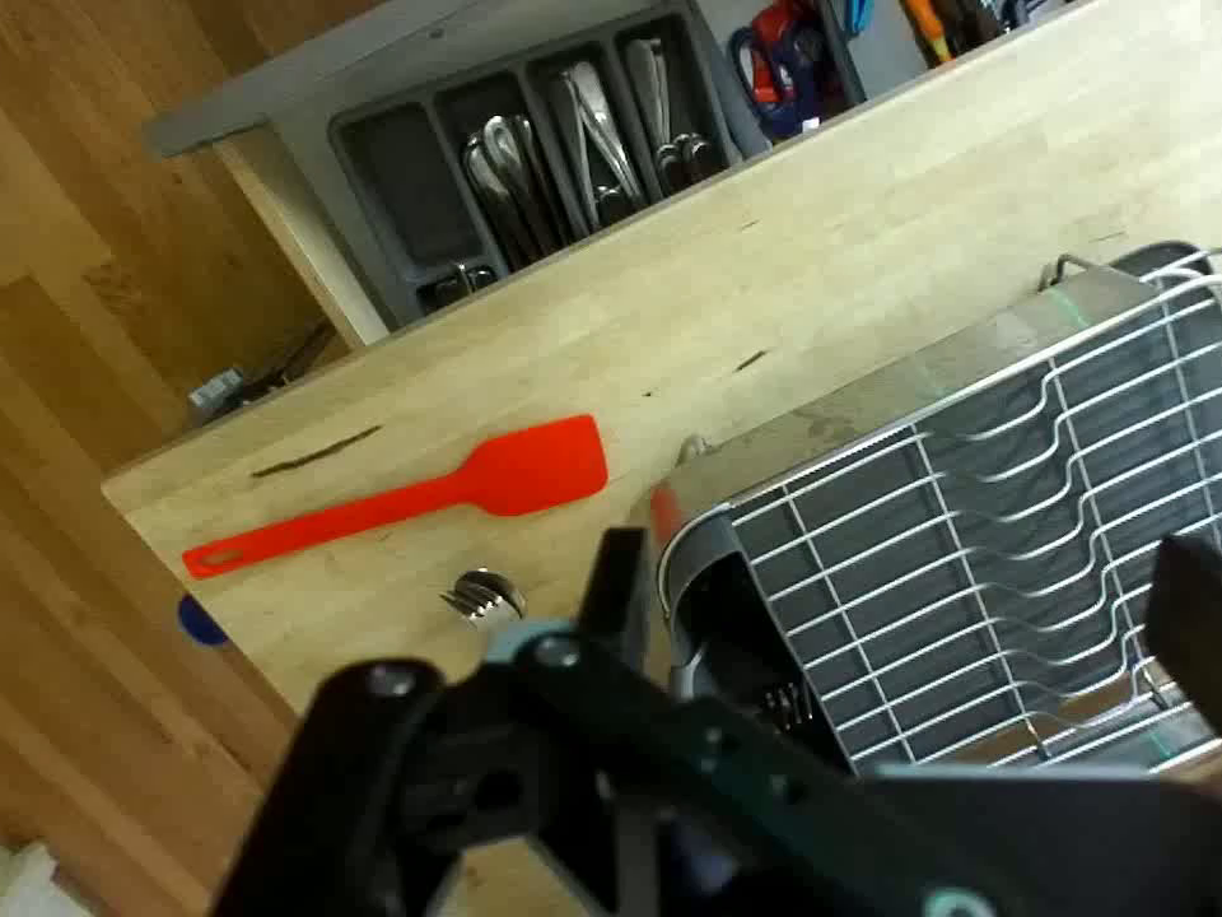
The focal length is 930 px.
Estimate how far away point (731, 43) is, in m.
0.646
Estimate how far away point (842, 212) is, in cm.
54.5
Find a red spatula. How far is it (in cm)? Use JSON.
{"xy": [540, 465], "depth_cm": 57.5}
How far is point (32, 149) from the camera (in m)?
1.262
